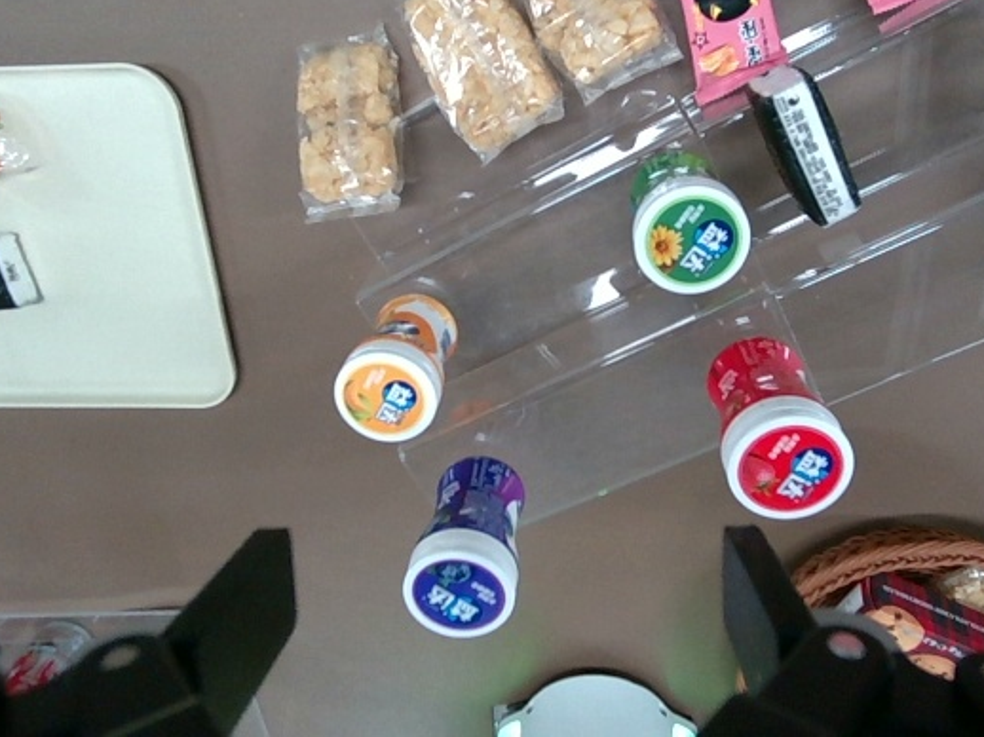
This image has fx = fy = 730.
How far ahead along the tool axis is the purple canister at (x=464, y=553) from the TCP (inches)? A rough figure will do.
In the gripper's forward direction, the gap from the tips to the purple canister at (x=464, y=553) measures 7 in.
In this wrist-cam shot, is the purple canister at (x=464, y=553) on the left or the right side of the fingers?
The purple canister at (x=464, y=553) is positioned to the gripper's left.
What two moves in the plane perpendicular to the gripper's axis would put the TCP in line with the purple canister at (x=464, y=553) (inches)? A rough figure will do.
The in-plane displacement from the gripper axis to the purple canister at (x=464, y=553) amounts to 1 in left and 4 in down.
